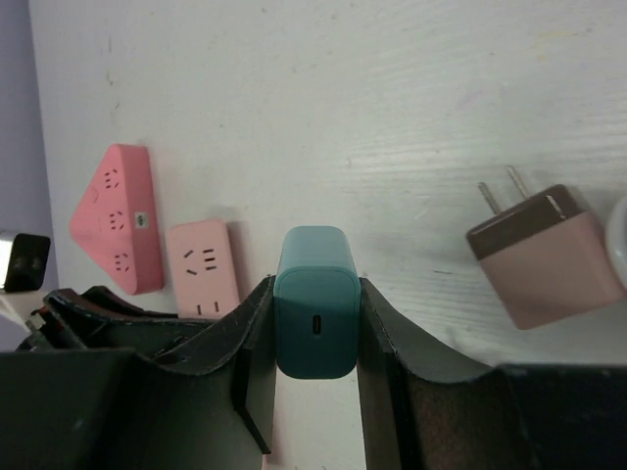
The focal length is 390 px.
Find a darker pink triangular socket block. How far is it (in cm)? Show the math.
Pixel: (114, 225)
Edge pixels: (104, 154), (121, 287)
Apparent size = sqrt((121 - 104)**2 + (287 - 154)**2) = 134 px
Physical size ~ 13.4 cm
Distance from the camera = focal length * physical size / apparent size = 390 * 13.4 / 134 = 39.0 cm
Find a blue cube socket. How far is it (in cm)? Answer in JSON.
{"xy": [316, 284], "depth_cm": 12.1}
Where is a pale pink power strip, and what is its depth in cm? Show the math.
Pixel: (199, 247)
Edge pixels: (193, 222), (211, 317)
Apparent size = sqrt((211 - 193)**2 + (317 - 222)**2) = 97 px
Physical size ~ 7.2 cm
Distance from the camera = focal length * physical size / apparent size = 390 * 7.2 / 97 = 28.9 cm
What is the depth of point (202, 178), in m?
0.328
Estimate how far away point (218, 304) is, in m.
0.287
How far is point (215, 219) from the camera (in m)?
0.290
